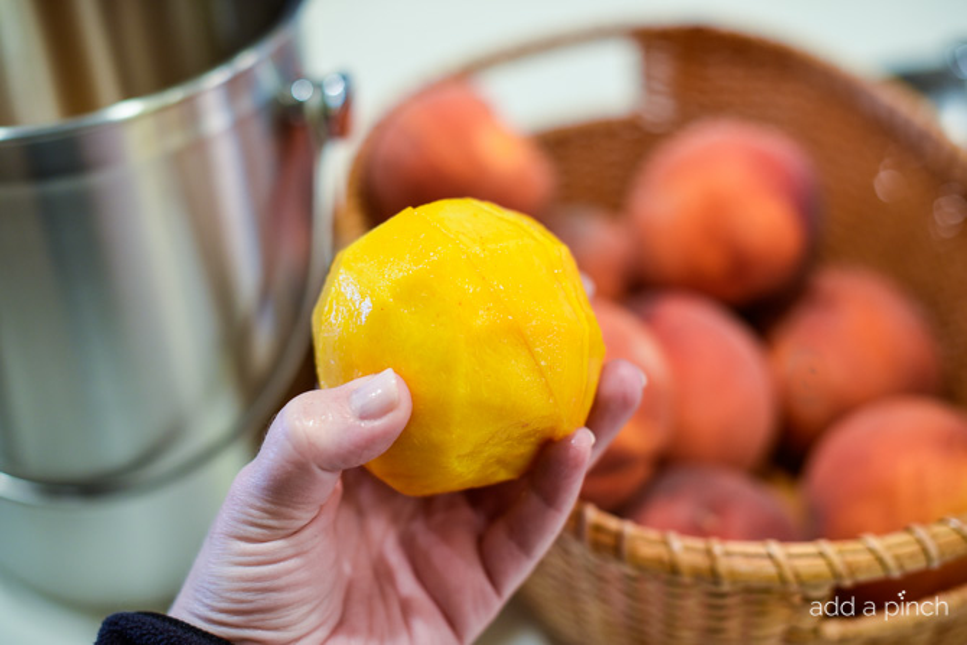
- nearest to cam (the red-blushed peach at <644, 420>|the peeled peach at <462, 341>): the peeled peach
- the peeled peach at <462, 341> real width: 6.6 cm
